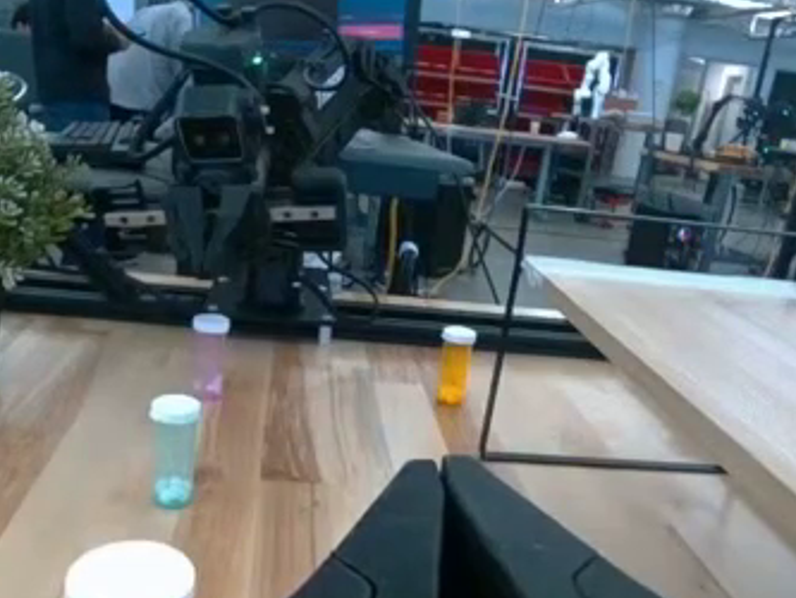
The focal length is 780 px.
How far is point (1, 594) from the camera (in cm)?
35.9
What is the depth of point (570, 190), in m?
4.280
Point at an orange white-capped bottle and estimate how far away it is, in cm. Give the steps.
Location: (130, 594)
Edges: (63, 594), (194, 594)
Apparent size = 194 - 63 = 131 px
True size ~ 4.5 cm
Depth = focal length * true size / apparent size = 780 * 4.5 / 131 = 26.8 cm
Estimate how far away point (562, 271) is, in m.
0.472
